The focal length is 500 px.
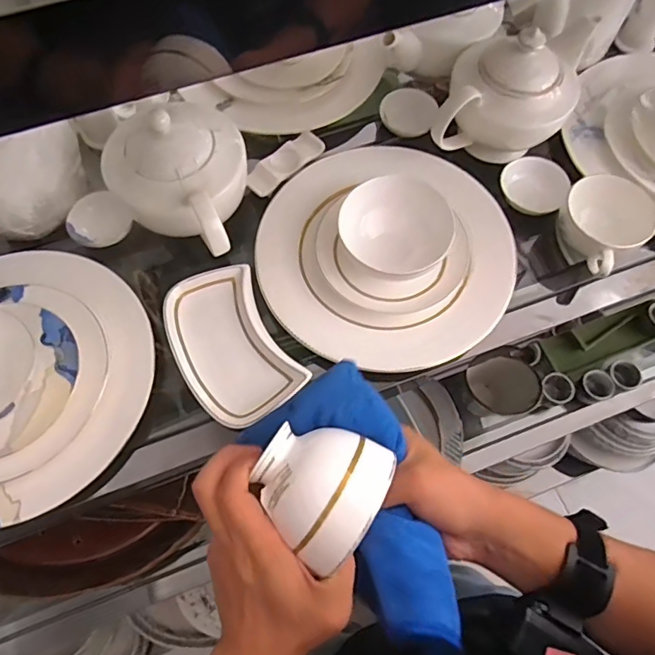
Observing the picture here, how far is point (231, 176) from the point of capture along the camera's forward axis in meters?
0.509

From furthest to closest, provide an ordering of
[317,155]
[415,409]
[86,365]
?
1. [415,409]
2. [317,155]
3. [86,365]

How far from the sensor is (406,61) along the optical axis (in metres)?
0.562

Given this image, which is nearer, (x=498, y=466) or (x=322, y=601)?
(x=322, y=601)

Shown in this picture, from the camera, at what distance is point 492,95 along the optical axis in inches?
19.89

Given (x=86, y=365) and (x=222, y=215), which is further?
(x=222, y=215)

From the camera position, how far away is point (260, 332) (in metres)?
0.493

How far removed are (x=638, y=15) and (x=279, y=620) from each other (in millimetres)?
782

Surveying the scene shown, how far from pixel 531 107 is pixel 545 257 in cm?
18.5

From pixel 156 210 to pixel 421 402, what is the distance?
428 millimetres

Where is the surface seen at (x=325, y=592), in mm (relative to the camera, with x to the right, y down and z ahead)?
(-1, 153, 291)

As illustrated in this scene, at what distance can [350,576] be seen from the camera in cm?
29.4

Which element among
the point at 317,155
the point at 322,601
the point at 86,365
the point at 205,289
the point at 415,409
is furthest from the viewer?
the point at 415,409

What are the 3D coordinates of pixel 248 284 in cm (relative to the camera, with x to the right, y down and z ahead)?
(-8.1, -4.4, 51.2)

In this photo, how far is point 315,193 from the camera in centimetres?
56.0

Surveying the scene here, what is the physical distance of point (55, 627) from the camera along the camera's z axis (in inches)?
41.32

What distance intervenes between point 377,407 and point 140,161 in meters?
0.323

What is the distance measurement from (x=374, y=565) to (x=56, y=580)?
0.639 metres

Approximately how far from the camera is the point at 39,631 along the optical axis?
103.9 cm

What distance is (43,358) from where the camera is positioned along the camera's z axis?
1.532 feet

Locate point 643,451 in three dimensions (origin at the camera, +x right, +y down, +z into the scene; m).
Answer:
(0.744, 0.292, 1.184)

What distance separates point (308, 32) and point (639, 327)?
72.4cm
